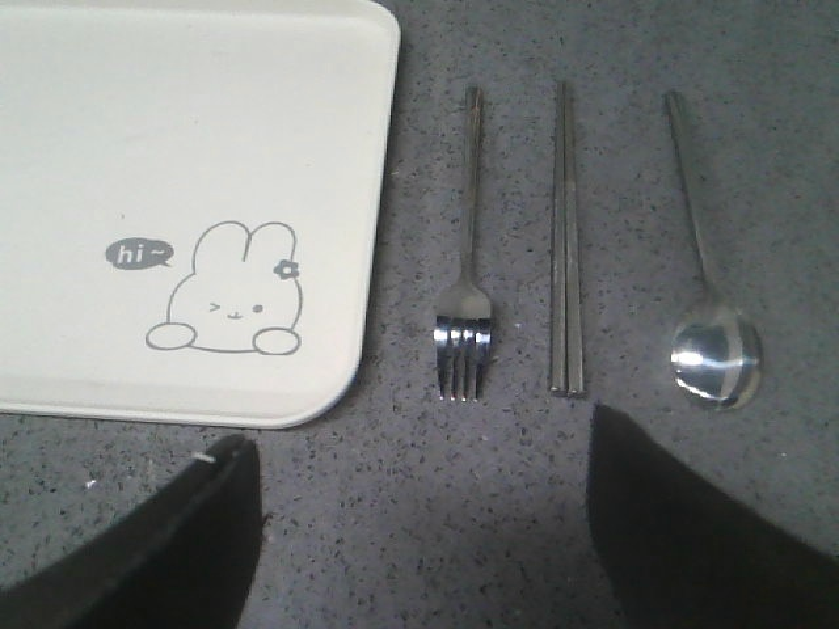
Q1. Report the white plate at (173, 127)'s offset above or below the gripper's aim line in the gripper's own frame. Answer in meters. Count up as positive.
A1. 0.035

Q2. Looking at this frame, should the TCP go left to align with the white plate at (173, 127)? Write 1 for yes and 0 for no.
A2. 1

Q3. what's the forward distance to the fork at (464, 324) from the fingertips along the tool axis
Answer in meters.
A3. 0.164

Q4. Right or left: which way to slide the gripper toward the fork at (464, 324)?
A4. right

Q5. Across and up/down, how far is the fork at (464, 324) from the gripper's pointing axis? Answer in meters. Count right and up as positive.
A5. [0.017, -0.039]

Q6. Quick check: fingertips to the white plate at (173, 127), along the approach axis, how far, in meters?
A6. 0.259

